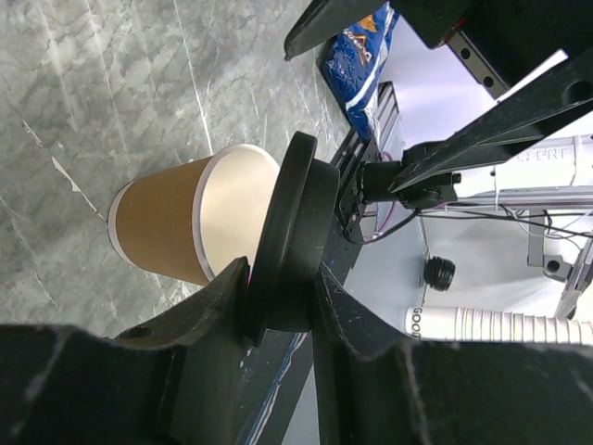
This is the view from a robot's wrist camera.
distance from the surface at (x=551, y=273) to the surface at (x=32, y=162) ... 37in.
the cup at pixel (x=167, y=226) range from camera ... 7in.
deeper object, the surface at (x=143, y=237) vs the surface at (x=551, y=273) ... The surface at (x=551, y=273).
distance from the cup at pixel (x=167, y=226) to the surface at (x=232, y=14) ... 9in.
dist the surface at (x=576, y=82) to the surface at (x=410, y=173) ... 3in.
